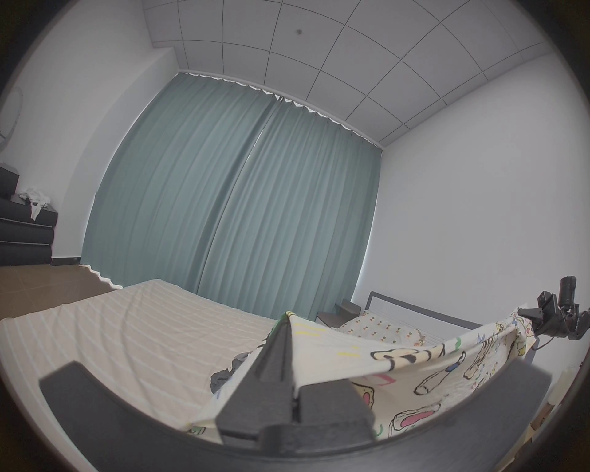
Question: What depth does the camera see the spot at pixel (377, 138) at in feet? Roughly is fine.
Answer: The depth is 6 ft.

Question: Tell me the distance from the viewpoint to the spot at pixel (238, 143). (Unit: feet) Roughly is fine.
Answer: I'd say 5 ft.

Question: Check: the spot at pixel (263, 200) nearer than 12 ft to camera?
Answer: yes

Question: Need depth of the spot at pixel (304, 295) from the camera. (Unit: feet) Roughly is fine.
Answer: Somewhere near 5 ft.

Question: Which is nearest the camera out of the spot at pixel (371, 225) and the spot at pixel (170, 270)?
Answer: That's the spot at pixel (170, 270).

